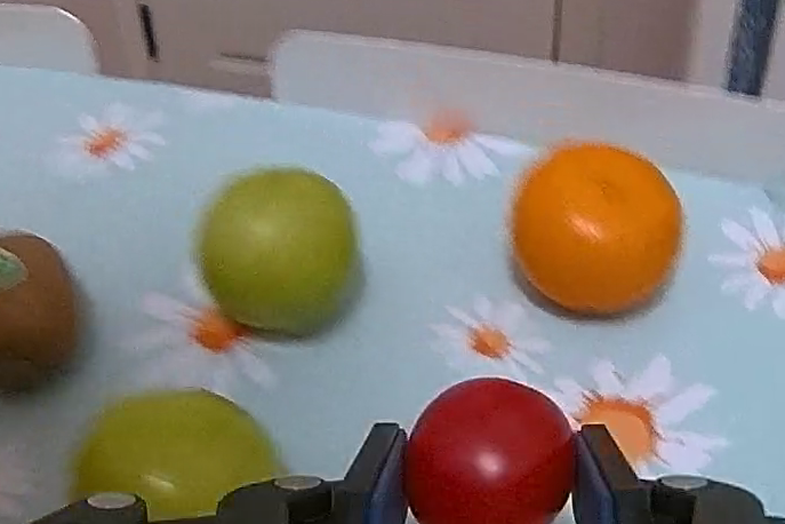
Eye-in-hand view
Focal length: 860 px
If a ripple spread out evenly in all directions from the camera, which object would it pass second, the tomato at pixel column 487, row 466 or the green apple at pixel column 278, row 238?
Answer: the green apple
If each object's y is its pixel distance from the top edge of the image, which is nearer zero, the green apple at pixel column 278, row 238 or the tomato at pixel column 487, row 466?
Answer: the green apple
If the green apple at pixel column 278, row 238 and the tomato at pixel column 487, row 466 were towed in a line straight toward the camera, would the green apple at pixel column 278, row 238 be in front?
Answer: no
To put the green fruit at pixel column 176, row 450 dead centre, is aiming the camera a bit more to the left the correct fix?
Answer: yes
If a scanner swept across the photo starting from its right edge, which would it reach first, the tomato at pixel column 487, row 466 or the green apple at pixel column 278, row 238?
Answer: the tomato
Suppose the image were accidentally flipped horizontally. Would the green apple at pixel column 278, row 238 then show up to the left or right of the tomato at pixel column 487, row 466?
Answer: right
